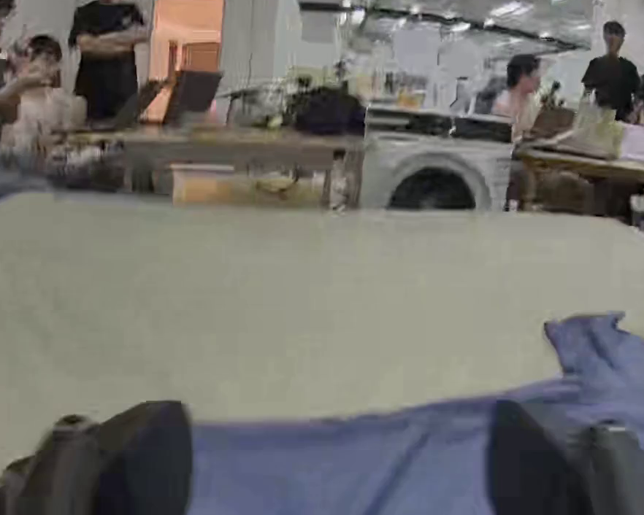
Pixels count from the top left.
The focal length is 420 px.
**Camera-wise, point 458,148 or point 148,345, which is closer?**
point 148,345

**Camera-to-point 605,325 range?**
519 mm

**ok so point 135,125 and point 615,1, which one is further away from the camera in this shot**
point 615,1

